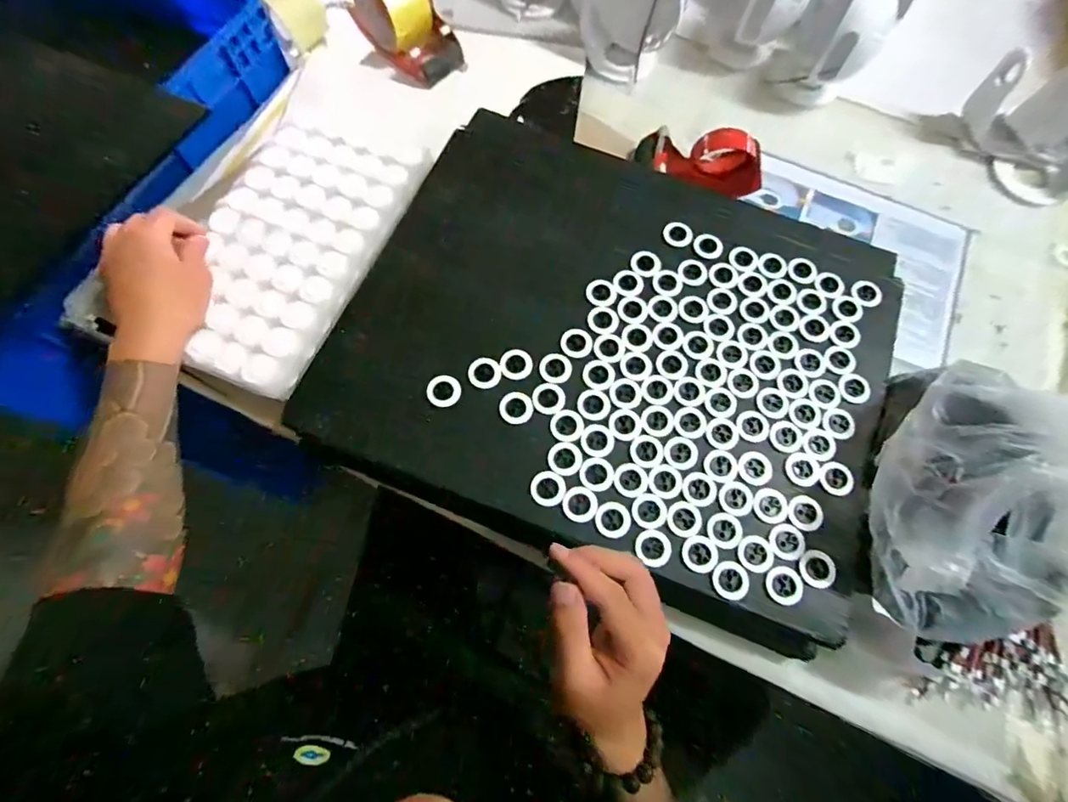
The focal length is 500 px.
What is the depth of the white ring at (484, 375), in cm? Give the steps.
Edge pixels: (467, 373), (501, 373)
Real size ~ 3.1 cm
Size in pixels = 501 - 467 = 34 px
Depth = focal length * real size / size in pixels = 500 * 3.1 / 34 = 45.6 cm
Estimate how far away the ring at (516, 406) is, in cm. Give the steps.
Edge pixels: (498, 408), (533, 408)
Real size ~ 3.1 cm
Size in pixels = 533 - 498 = 35 px
Depth = focal length * real size / size in pixels = 500 * 3.1 / 35 = 44.3 cm
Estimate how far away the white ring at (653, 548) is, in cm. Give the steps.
Edge pixels: (652, 529), (652, 568)
Real size ~ 3.1 cm
Size in pixels = 568 - 529 = 39 px
Depth = focal length * real size / size in pixels = 500 * 3.1 / 39 = 39.7 cm
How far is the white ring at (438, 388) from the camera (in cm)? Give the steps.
Edge pixels: (426, 391), (461, 391)
Real size ~ 3.1 cm
Size in pixels = 461 - 426 = 35 px
Depth = focal length * real size / size in pixels = 500 * 3.1 / 35 = 44.3 cm
